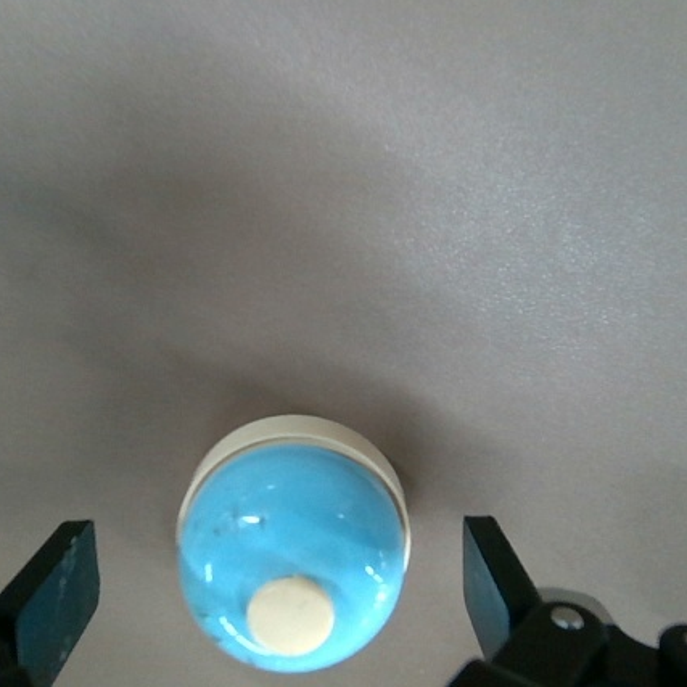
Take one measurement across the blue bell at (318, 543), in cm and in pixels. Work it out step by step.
Actual span ≈ 5.8 cm
Edge pixels: (177, 543), (409, 543)
Apparent span = 409 - 177 = 232 px
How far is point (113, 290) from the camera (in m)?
0.17
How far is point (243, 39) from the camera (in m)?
0.15
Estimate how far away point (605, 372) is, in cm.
16.9
